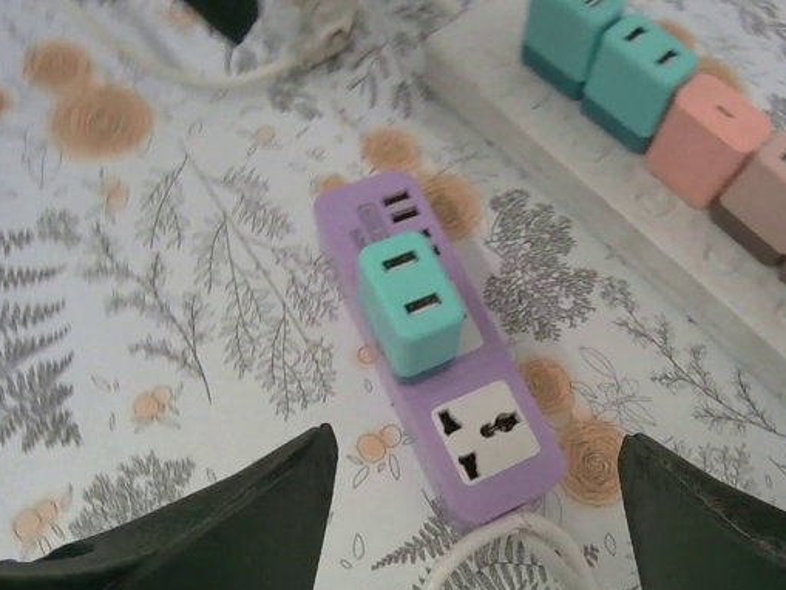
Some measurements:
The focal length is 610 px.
Along the image's horizontal axis, which side of the teal USB charger plug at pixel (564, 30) do the jaws fall on?
Left.
If the purple power strip at pixel (488, 454) had to go to where the teal USB charger plug at pixel (564, 30) is, what would the move be in the camera's left/right, up/down and forward/back directions?
Right: 3.5 cm; up: 18.9 cm; forward: 4.1 cm.
